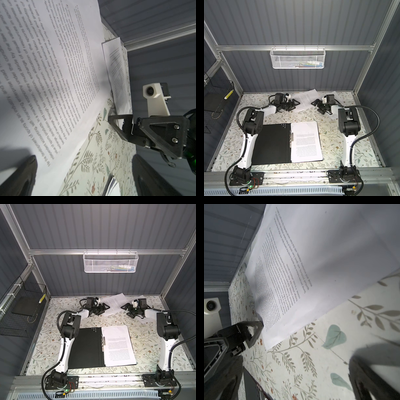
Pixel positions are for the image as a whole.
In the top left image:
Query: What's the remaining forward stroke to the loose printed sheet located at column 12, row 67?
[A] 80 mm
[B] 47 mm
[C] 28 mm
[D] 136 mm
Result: C
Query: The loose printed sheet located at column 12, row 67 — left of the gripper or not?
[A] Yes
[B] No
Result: A
